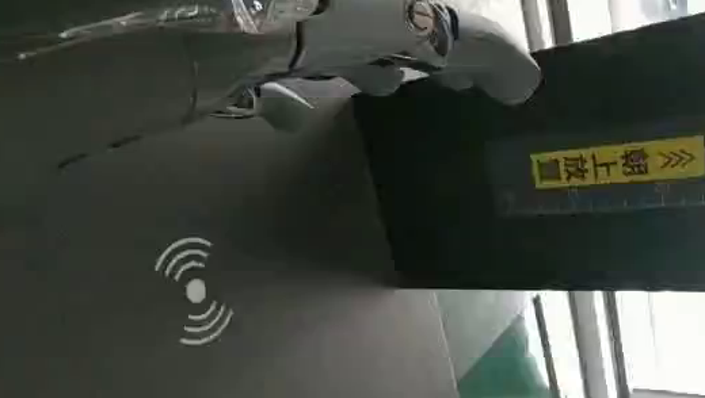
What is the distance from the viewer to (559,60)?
0.307 meters

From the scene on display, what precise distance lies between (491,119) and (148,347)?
0.220 meters

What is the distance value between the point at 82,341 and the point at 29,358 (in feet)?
0.069

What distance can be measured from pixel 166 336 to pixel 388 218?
18.7 cm

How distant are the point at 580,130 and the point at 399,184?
0.428 ft

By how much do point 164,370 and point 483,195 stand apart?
8.08 inches

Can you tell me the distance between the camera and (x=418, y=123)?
0.374 meters

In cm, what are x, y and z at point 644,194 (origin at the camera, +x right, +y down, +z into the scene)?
(15.3, -0.2, 29.3)

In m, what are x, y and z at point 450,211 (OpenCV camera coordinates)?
(0.064, 0.009, 0.375)

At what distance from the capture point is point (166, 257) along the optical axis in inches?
10.81

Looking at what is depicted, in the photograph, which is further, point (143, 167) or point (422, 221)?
point (422, 221)

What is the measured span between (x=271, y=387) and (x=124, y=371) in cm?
9.4

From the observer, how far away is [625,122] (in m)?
0.291

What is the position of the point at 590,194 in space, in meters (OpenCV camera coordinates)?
(0.131, -0.003, 0.312)

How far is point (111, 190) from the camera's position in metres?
0.256

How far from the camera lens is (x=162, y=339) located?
0.267 metres

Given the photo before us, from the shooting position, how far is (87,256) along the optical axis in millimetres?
243

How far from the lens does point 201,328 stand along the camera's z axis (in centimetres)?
28.6

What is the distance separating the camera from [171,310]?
10.77 inches

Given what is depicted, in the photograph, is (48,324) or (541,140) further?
(541,140)
